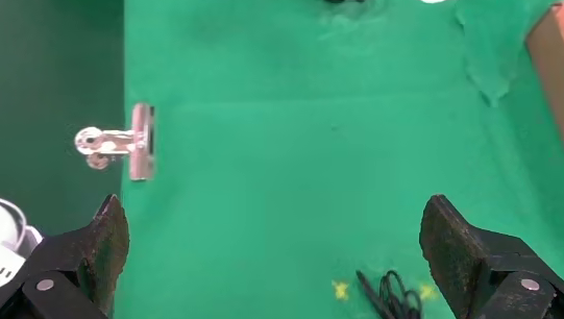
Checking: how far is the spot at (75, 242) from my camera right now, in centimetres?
11.1 cm
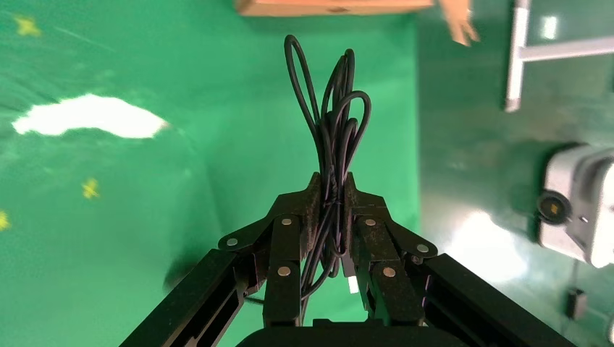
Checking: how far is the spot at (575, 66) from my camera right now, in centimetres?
43.9 cm
